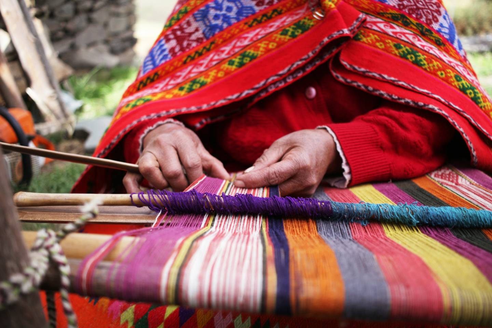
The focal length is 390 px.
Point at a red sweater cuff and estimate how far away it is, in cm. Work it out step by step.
Position in the image: (362, 151)
Endpoints: (345, 123), (379, 180)
Apparent size = √((379 − 345)² + (180 − 123)²) = 66 px
Physical size ≈ 10.5 cm
Distance = focal length × physical size ÷ apparent size = 390 × 10.5 ÷ 66 = 62.0 cm
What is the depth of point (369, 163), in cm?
61.5
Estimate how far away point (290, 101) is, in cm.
72.3
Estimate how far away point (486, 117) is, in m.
0.679
